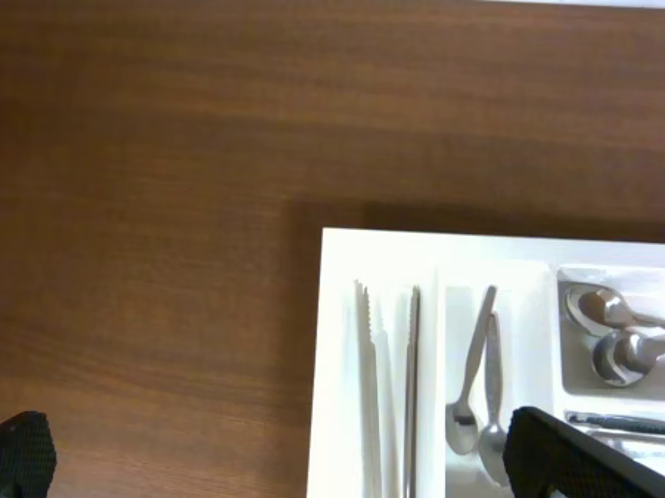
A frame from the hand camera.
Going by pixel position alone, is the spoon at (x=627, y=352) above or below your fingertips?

In the 2D image, the spoon at (x=627, y=352) is above the fingertips.

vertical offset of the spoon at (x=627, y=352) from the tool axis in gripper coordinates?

Move 15.3 centimeters down.

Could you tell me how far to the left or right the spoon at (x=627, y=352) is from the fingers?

Maybe 27.0 centimeters to the right.

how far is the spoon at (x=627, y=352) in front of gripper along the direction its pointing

Around 23.4 centimeters to go.

